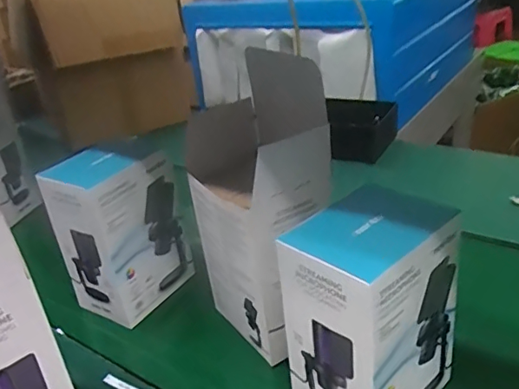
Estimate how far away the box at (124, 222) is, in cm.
78.0
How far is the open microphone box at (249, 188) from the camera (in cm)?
65.5
